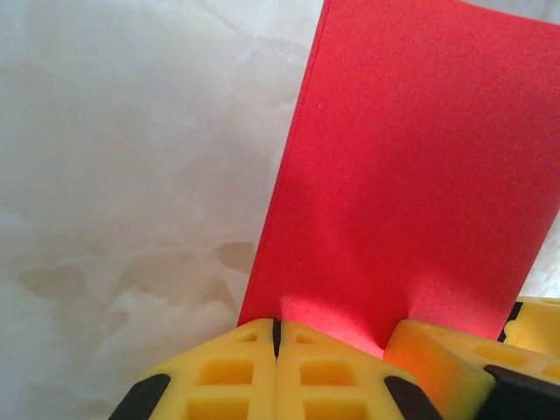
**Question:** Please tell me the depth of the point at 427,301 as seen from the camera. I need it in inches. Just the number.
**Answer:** 4.1

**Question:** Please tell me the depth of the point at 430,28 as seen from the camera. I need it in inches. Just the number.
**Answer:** 3.1

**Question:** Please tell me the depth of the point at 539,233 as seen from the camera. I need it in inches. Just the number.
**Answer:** 4.1

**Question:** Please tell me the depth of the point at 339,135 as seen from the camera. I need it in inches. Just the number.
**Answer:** 3.2

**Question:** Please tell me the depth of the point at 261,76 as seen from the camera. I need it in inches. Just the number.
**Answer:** 2.7

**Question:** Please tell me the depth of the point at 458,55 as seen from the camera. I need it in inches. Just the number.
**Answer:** 3.3

